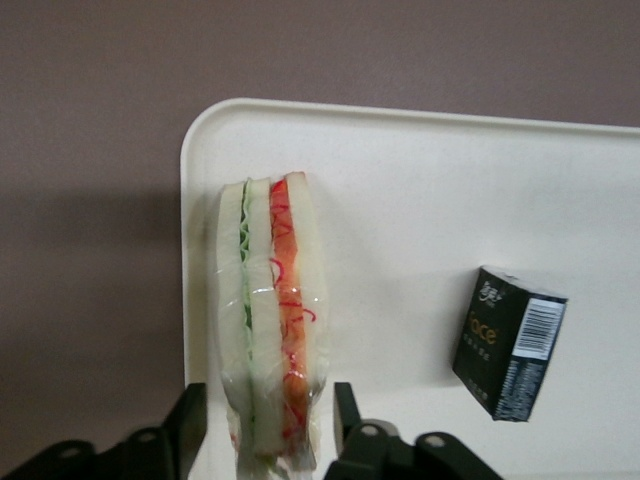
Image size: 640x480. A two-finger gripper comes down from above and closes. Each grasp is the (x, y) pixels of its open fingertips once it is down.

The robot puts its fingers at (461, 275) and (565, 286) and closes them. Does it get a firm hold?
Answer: Yes

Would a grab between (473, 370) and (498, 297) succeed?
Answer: No

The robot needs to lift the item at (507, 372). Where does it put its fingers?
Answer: [[473, 404], [525, 266]]

